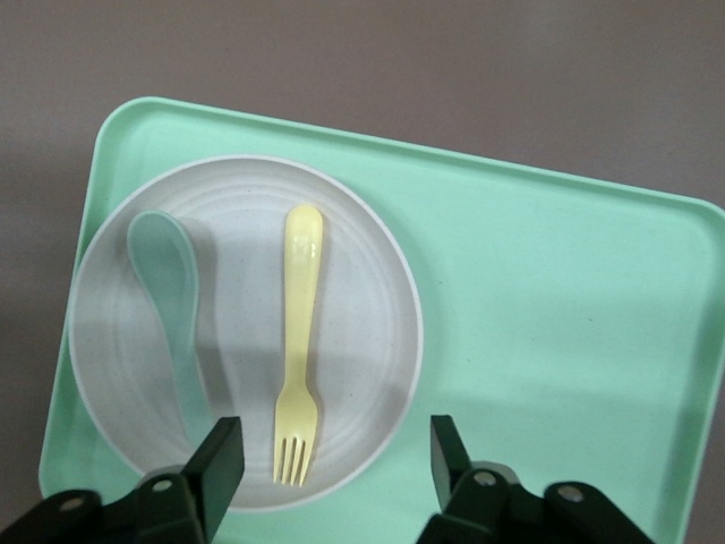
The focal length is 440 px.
- Find the real distance, not the image one, between the smooth plate at x=366, y=329 and the light-green tray at x=545, y=295.
- around 11 centimeters
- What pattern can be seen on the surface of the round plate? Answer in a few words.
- Faint concentric rings
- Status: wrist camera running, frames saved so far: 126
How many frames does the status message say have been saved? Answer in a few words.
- 126 frames
- Depth to the point at x=687, y=83, please.
- around 25 centimeters
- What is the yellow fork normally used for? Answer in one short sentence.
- It is used for picking up food and eating it.
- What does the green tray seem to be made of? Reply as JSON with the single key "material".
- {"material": "plastic"}
